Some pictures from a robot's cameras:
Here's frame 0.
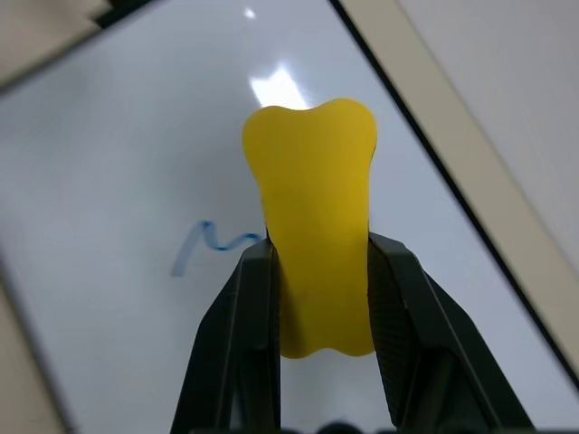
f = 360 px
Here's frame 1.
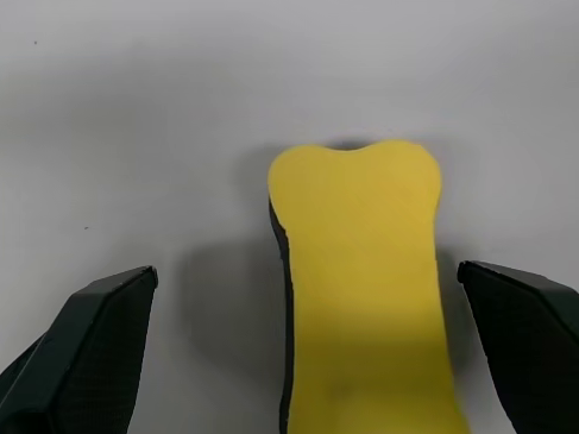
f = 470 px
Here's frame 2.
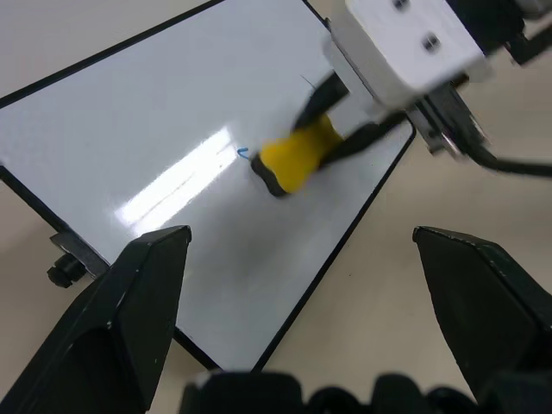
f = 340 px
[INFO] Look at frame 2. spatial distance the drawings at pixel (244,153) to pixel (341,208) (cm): 7.7
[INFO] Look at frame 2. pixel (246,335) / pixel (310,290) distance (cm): 4.9
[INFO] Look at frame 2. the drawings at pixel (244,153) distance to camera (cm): 21.3
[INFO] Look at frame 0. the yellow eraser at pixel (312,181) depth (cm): 9.3
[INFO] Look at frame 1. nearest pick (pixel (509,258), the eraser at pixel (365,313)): eraser at pixel (365,313)
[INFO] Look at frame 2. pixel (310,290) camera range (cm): 20.7
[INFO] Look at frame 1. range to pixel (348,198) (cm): 10.1
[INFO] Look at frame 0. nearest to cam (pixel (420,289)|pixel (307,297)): pixel (420,289)
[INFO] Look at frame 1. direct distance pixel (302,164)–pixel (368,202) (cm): 1.6
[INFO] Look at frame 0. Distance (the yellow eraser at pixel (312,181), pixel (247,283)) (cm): 3.4
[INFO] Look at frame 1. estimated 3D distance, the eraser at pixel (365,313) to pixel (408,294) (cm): 1.0
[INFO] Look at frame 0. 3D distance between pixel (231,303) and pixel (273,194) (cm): 3.4
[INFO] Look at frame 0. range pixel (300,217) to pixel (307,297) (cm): 2.1
